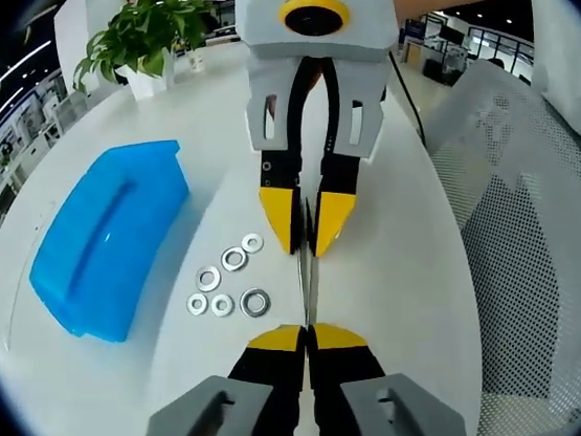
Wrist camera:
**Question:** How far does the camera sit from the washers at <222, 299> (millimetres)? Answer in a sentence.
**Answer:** The distance between the camera and the washers at <222, 299> comes out to 133 millimetres.

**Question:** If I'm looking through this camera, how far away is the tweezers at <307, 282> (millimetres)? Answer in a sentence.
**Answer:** From where the picture was taken, the tweezers at <307, 282> are about 140 millimetres away.

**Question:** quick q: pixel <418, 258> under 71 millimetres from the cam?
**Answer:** no

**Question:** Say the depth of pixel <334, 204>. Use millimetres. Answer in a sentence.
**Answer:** In this image, the depth of pixel <334, 204> is roughly 126 millimetres.

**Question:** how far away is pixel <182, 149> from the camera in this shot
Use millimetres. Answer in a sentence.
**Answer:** As far as I can tell, pixel <182, 149> is 248 millimetres from the camera.

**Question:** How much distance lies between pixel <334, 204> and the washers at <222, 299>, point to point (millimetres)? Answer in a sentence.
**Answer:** The real-world distance between pixel <334, 204> and the washers at <222, 299> is approximately 92 millimetres.

